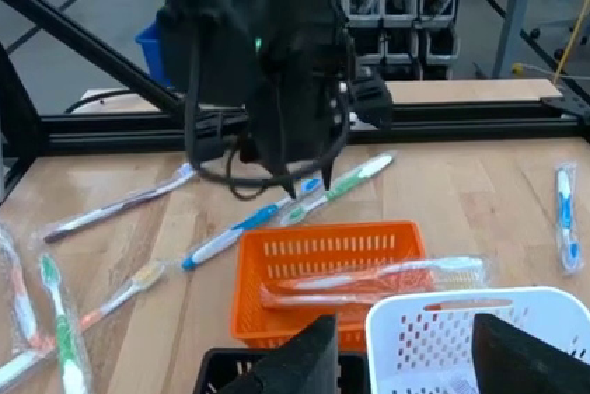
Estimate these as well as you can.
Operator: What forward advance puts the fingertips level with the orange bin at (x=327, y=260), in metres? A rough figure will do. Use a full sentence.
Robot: Ignoring sideways offset, the orange bin at (x=327, y=260) is ahead of the fingertips along the gripper's axis by 0.28 m.
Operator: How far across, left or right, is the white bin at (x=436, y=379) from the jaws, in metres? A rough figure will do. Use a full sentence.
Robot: Lining my fingers up with the white bin at (x=436, y=379) takes a sideways move of 0.05 m right.
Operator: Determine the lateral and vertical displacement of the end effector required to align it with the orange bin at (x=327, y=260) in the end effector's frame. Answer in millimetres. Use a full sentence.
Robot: Aligning the claw with the orange bin at (x=327, y=260) in the gripper's frame takes 41 mm left and 93 mm down.
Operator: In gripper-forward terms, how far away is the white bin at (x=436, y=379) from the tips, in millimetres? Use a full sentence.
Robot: The gripper's remaining advance to be level with the white bin at (x=436, y=379) is 198 mm.
